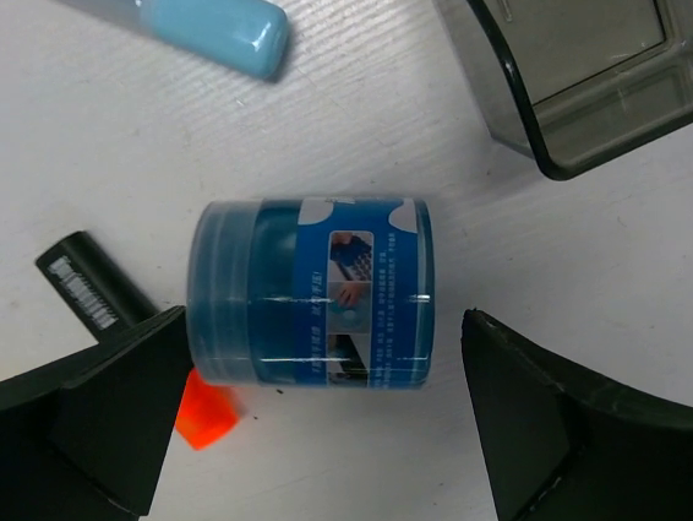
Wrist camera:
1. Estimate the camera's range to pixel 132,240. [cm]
19.6 centimetres
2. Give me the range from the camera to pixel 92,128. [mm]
182 millimetres
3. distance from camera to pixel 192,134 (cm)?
18.2 centimetres
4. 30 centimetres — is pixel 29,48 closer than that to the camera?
yep
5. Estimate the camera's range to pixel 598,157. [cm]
11.8 centimetres
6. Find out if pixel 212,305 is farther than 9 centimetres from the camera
yep
